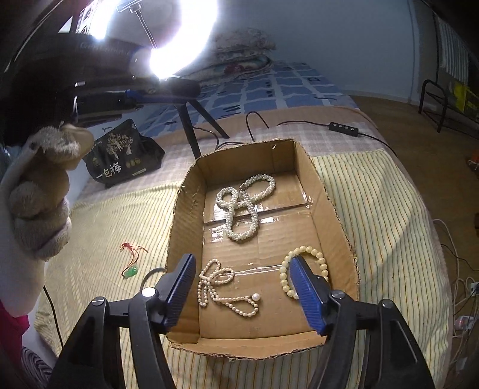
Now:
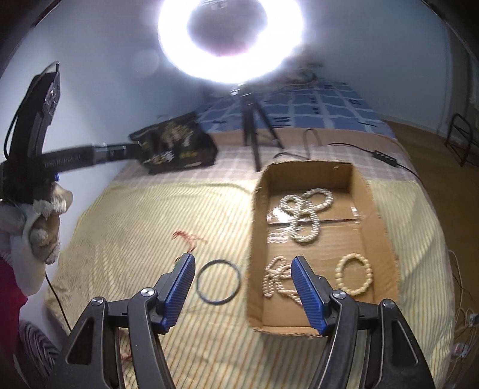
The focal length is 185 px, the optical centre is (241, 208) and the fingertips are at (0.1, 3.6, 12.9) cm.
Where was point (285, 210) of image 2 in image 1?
[220, 205]
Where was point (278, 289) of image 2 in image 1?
[212, 297]
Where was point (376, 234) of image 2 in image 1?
[328, 219]
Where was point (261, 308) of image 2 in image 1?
[197, 320]
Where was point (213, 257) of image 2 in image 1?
[154, 266]
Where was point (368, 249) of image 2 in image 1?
[322, 240]
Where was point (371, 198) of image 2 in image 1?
[318, 176]
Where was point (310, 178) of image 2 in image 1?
[248, 164]
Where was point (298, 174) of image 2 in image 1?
[233, 163]
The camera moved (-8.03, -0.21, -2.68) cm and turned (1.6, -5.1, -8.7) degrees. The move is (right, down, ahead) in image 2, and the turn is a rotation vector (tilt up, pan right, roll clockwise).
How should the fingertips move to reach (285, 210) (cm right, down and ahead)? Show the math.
Same point in image 1: (220, 205)
Lens distortion: small
Corrected for the turn = (220, 205) rotated by (-1.6, 5.1, 8.7) degrees = (237, 208)
Disparity in x = 237 − 285 = -48 px
Pixels from centre = 237 − 241 = -4 px
Depth = (focal length × move right − pixels from centre × move ahead) / disparity = (185 × (-8.03) − (-4) × (-2.68)) / (-48) = (-1485.55 − 10.72) / (-48) = -1496.27 / (-48) = 31.2 cm
Right of the camera ≈ 7.7 cm
Down from the camera ≈ 0.4 cm
Offset = (right, down, depth) − fingertips = (7.7, 0.4, 31.2) − (0.1, 3.6, 12.9) = (7.6, -3.2, 18.3) cm
If I closed now, would that point be between the fingertips? no
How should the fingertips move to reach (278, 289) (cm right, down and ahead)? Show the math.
Same point in image 1: (212, 297)
Lens distortion: too large to triangulate
Depth ≈ 22.3 cm
Right of the camera ≈ 4.9 cm
Down from the camera ≈ 10.7 cm
Offset = (right, down, depth) − fingertips = (4.9, 10.7, 22.3) − (0.1, 3.6, 12.9) = (4.8, 7.1, 9.4) cm
If I closed now, would that point be between the fingertips? no
